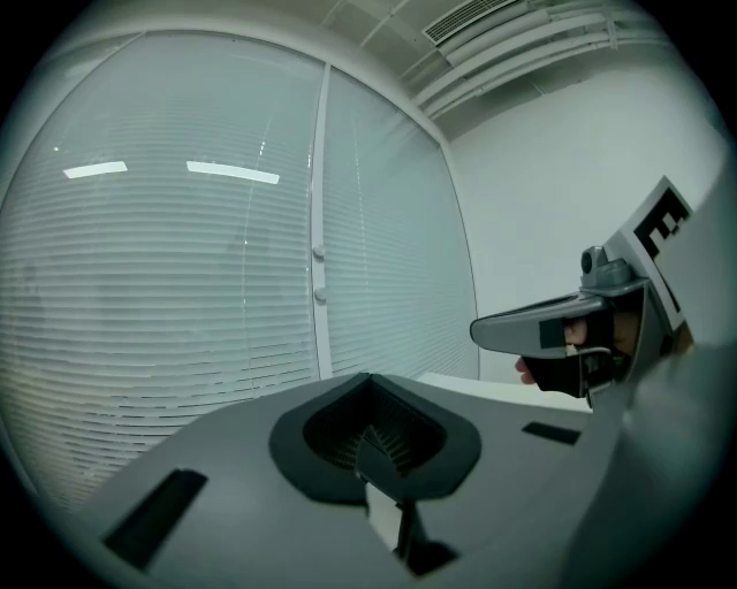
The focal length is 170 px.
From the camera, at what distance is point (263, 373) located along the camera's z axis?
323 mm

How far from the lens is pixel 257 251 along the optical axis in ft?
1.12

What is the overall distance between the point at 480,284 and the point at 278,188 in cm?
121.7

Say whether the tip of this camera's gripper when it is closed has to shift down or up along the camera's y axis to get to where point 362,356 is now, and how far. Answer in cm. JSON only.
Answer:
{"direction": "down", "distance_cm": 13.0}

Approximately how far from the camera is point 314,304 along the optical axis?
1.311 ft

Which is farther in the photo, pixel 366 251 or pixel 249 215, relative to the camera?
pixel 366 251

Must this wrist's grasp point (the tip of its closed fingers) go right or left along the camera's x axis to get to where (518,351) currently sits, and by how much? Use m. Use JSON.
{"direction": "right", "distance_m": 0.094}

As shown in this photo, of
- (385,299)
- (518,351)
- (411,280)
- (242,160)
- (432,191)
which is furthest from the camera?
(432,191)

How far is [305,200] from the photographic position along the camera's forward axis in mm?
421

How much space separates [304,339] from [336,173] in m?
0.51

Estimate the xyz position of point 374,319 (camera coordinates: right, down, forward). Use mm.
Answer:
(19, 82, 526)

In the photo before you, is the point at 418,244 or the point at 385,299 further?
the point at 418,244

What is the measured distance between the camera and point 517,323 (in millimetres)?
91

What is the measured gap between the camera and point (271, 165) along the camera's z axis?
362 millimetres

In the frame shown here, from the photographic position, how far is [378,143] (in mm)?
648

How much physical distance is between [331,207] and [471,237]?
1.09 meters

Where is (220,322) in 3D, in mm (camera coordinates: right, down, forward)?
(-296, 60, 282)

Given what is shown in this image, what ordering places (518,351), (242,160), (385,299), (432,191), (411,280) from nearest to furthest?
1. (518,351)
2. (242,160)
3. (385,299)
4. (411,280)
5. (432,191)

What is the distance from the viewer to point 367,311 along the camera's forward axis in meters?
0.51

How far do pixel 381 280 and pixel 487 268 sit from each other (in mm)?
898

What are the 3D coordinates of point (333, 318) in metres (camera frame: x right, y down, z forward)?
(-0.091, 0.066, 0.440)

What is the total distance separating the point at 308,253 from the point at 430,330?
22.19 inches

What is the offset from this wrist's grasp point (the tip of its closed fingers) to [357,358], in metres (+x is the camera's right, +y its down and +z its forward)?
(-0.040, 0.134, 0.363)

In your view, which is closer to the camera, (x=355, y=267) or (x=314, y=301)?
(x=314, y=301)

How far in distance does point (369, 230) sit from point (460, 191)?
3.653 ft

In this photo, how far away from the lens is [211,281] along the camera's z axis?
0.28m

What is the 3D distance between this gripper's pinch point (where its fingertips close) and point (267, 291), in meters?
0.34
